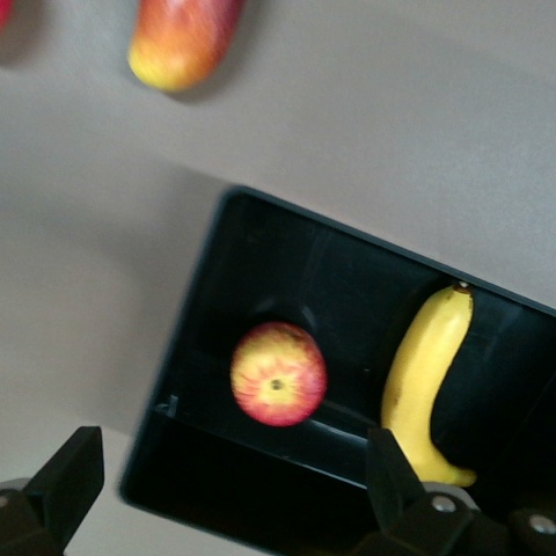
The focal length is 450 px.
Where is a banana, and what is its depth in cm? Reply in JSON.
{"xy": [438, 329], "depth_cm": 33.6}
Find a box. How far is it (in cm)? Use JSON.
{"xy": [531, 414], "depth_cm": 39.2}
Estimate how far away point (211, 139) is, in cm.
34.5
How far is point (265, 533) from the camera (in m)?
0.339
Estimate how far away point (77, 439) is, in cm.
13.9
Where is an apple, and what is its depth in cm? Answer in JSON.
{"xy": [278, 367], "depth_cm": 32.1}
